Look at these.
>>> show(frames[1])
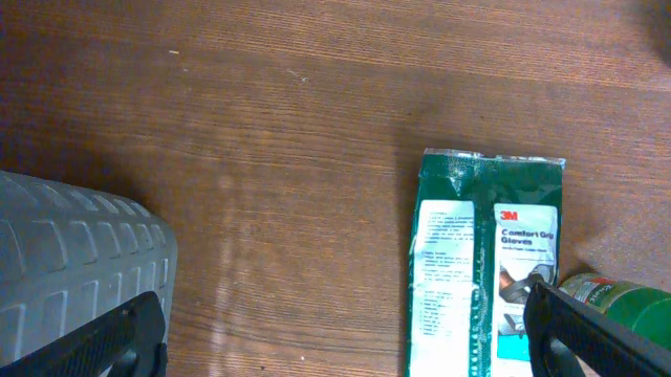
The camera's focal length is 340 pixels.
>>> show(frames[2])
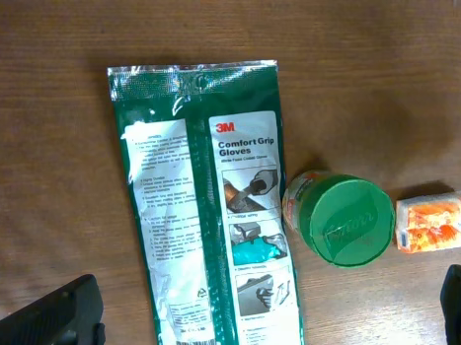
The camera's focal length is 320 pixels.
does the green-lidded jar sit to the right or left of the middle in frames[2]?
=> right
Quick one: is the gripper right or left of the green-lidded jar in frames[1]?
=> left
